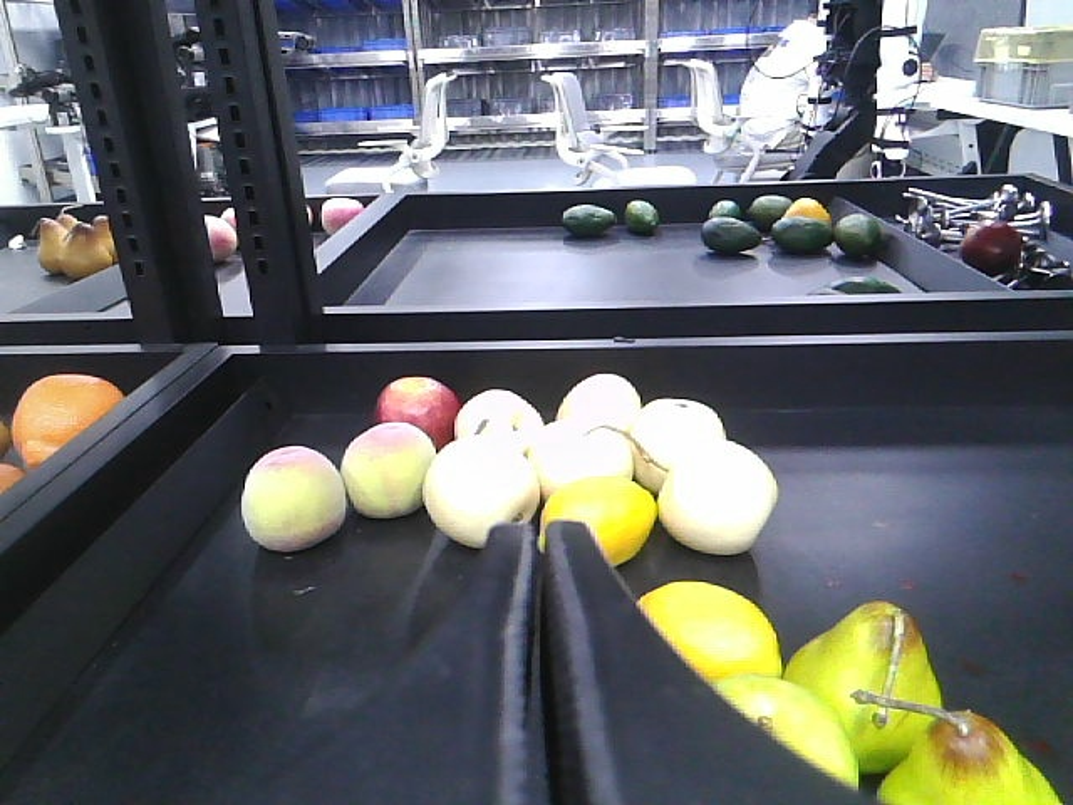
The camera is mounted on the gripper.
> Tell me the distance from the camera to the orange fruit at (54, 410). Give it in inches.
28.1 in
